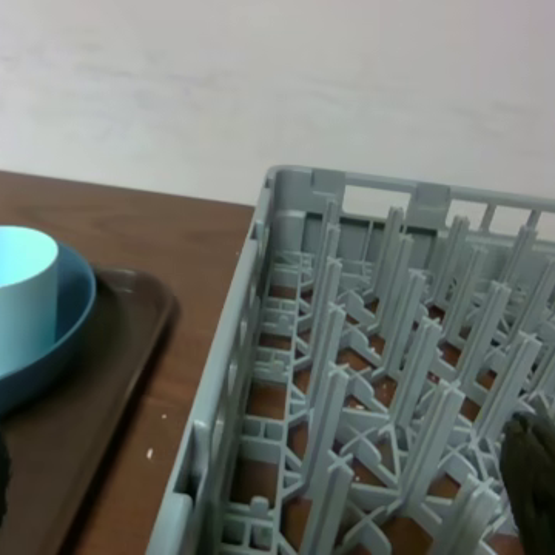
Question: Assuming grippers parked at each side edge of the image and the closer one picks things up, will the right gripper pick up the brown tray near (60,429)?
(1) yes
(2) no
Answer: 2

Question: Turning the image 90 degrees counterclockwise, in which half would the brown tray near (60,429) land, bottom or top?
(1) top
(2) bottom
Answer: 2

